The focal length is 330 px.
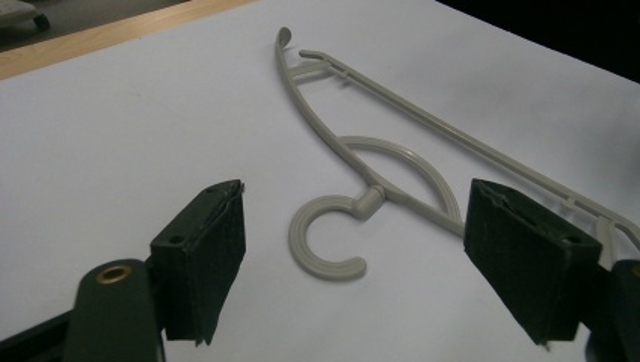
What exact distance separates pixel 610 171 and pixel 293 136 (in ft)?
0.932

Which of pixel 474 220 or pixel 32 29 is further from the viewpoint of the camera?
pixel 32 29

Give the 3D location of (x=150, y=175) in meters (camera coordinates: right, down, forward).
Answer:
(-0.129, -0.004, 0.249)

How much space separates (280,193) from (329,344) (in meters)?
0.111

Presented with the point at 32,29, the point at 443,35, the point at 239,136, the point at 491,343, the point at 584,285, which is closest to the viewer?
the point at 584,285

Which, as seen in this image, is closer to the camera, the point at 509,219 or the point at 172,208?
the point at 509,219

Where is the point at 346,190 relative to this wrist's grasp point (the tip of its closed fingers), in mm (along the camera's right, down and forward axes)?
(10, 2, 142)

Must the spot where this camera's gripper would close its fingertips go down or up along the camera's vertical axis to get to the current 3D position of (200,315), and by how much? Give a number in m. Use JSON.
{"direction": "down", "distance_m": 0.022}

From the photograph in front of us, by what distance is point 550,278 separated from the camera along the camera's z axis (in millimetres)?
68

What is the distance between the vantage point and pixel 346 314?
19.6 centimetres

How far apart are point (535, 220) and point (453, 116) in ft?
0.899

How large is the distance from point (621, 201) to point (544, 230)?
11.06 inches

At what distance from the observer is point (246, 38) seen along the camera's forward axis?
15.22 inches

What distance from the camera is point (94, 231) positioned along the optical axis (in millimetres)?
217

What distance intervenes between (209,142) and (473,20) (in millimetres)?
420

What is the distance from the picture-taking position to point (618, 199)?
269 mm

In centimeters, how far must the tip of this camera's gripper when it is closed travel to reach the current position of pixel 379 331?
11.6

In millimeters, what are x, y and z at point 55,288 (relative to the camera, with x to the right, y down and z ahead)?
(-156, 64, 191)

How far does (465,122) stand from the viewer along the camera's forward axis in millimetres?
319

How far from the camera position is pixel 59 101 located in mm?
293

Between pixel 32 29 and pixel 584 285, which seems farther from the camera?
pixel 32 29

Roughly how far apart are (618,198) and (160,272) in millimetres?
347

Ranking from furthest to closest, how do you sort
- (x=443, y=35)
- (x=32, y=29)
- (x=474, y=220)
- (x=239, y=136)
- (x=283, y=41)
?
(x=32, y=29)
(x=443, y=35)
(x=283, y=41)
(x=239, y=136)
(x=474, y=220)

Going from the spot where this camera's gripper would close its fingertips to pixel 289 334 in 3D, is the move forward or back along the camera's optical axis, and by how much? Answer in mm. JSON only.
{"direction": "forward", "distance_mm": 74}

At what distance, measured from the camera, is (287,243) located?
0.730ft

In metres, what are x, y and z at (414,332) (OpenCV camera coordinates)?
(0.056, 0.090, 0.192)

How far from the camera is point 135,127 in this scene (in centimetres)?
28.1
